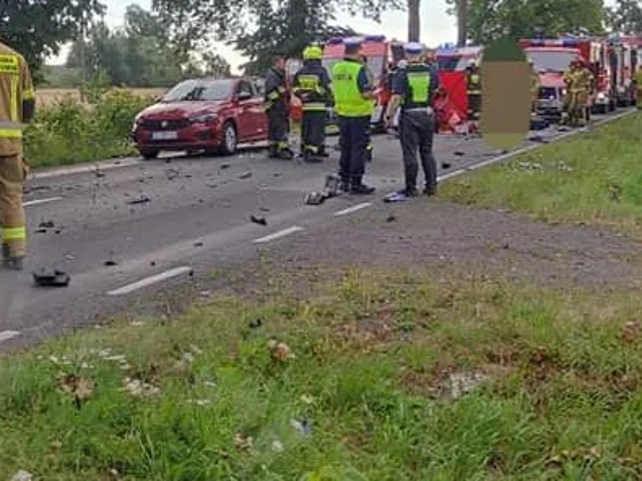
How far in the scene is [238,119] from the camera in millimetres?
19358

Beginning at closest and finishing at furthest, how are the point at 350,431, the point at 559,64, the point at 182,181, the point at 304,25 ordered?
the point at 350,431 → the point at 182,181 → the point at 559,64 → the point at 304,25

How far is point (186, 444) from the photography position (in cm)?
411

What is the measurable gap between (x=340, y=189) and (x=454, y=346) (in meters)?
7.90

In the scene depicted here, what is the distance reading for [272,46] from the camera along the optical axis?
35876 mm

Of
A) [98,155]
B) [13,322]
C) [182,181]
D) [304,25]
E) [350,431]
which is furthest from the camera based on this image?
[304,25]

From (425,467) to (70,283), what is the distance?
4.21 meters

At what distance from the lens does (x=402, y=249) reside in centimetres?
899

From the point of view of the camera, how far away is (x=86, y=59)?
43180 mm

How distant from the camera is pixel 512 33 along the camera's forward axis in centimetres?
4185

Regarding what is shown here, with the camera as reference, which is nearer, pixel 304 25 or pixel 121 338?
pixel 121 338

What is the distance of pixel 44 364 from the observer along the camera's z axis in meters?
5.00

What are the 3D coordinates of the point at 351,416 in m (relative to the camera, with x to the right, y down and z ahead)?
(0.13, 0.78, 4.60)

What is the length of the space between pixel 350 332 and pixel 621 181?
8.55 m

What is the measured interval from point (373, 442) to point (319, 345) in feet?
4.15

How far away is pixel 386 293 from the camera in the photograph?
695 centimetres

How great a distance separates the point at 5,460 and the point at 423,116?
9225 millimetres

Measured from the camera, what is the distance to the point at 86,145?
1907 cm

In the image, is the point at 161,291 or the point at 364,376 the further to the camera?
the point at 161,291

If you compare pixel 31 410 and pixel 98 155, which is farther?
pixel 98 155

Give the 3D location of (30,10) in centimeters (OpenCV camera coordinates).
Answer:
(-688, -544, 2371)

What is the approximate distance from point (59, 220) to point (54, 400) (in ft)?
21.6

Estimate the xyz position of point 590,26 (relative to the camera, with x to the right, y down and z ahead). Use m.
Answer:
(12.54, -10.02, 48.80)
